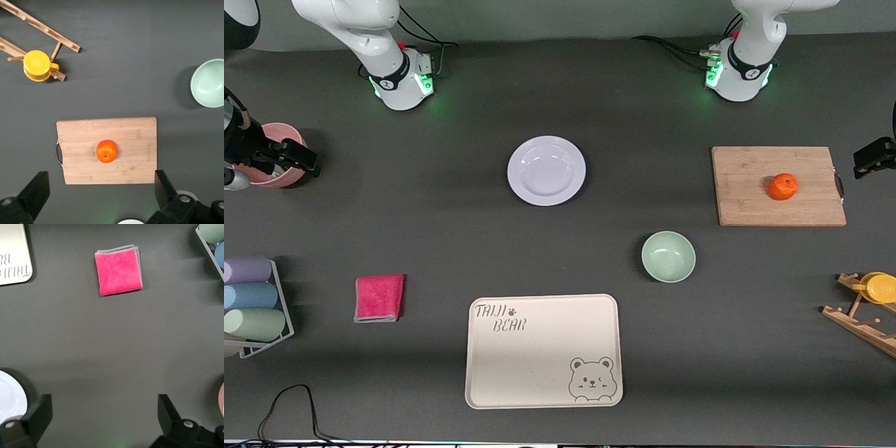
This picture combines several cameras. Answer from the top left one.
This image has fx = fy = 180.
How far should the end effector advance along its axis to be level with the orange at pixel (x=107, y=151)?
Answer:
roughly 38.6 cm
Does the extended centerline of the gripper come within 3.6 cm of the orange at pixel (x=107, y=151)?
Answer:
no
